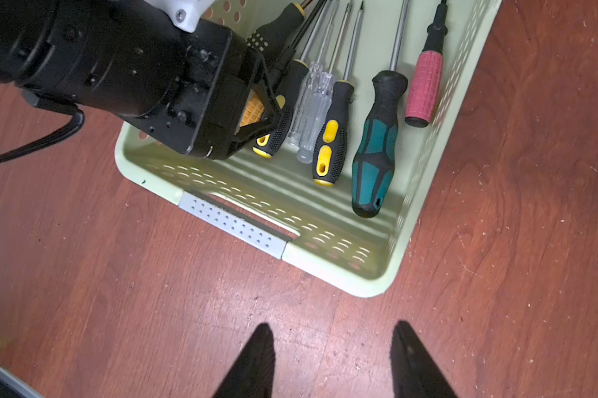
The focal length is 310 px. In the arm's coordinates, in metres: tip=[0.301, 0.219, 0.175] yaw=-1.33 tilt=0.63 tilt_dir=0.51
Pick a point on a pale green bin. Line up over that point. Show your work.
Pale green bin: at (338, 256)
Going straight down, the gripper lands at: (370, 286)
Gap right in the image ~ -0.022 m
Gap up in the image ~ 0.013 m
Image right, in the arm's axes = (cos(yaw), sin(yaw)) = (cos(-1.33), sin(-1.33)) = (0.238, -0.971)
Image up, in the arm's axes = (-sin(yaw), cos(yaw)) = (0.971, 0.238)
Move = gap right * image right + gap up * image up = -0.022 * (0.238, -0.971) + 0.013 * (0.971, 0.238) = (0.007, 0.024) m
Goal = tip + move = (0.301, 0.219) + (0.007, 0.024) = (0.308, 0.243) m
Distance to move = sqrt(0.007**2 + 0.024**2) = 0.025 m
Lined up already (within 0.02 m)? 0.025 >= 0.02, so no
